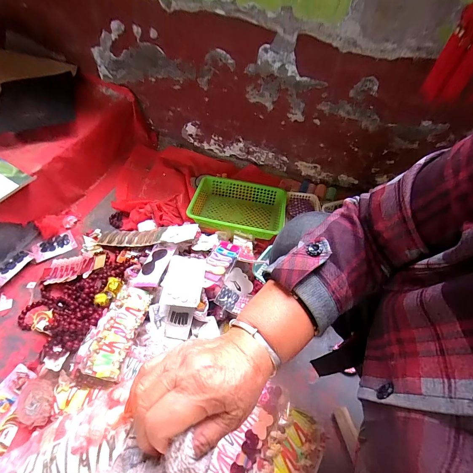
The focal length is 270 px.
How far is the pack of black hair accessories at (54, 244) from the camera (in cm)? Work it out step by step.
Opposite edges: (33, 255), (74, 238)
Real size ≈ 15.1 cm
Size in pixels = √((74 - 33)² + (255 - 238)²) = 44 px
Depth = focal length · real size / size in pixels = 270 · 15.1 / 44 = 92.7 cm
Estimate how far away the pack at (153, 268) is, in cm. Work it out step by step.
Opposite edges: (170, 244), (141, 287)
Real size ≈ 14.8 cm
Size in pixels = √((170 - 141)² + (287 - 244)²) = 52 px
Depth = focal length · real size / size in pixels = 270 · 14.8 / 52 = 76.8 cm
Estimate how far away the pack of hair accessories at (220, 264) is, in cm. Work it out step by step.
Opposite edges: (233, 244), (205, 287)
Real size ≈ 14.4 cm
Size in pixels = √((233 - 205)² + (287 - 244)²) = 51 px
Depth = focal length · real size / size in pixels = 270 · 14.4 / 51 = 76.2 cm
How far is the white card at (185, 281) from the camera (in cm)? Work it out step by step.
Opposite edges: (186, 256), (179, 306)
Real size ≈ 13.5 cm
Size in pixels = √((186 - 179)² + (306 - 256)²) = 50 px
Depth = focal length · real size / size in pixels = 270 · 13.5 / 50 = 72.9 cm
